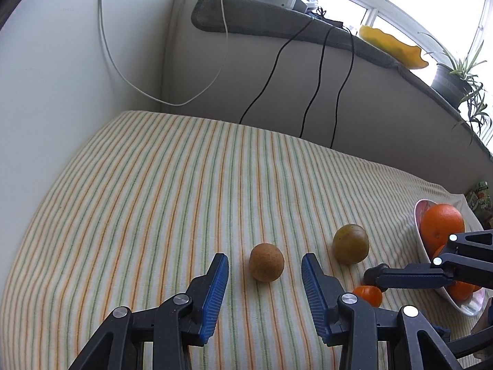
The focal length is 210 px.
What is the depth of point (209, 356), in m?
0.10
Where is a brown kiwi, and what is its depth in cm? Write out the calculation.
Position in the image: (266, 261)
Edge pixels: (262, 282), (271, 244)
Size in pixels = √((271 - 262)² + (282 - 244)²) = 39 px
True size ≈ 2.7 cm
Distance = focal length · true size / size in pixels = 210 · 2.7 / 39 = 14.5 cm
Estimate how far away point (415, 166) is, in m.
0.53
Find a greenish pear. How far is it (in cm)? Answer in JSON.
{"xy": [350, 244], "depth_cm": 15.9}
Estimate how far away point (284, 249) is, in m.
0.17
